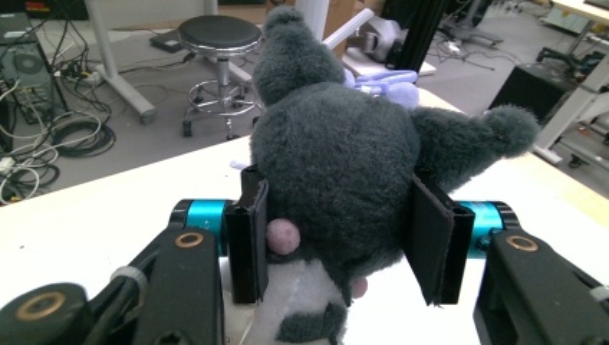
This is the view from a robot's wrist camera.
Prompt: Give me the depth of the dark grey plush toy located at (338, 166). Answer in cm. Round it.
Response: roughly 8 centimetres

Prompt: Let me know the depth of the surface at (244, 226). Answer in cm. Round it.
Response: roughly 7 centimetres

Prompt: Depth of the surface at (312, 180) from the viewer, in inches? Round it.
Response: roughly 3 inches

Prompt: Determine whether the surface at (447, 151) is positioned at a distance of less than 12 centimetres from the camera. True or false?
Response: true

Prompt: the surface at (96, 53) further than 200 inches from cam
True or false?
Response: false

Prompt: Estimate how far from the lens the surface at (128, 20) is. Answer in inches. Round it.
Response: roughly 65 inches

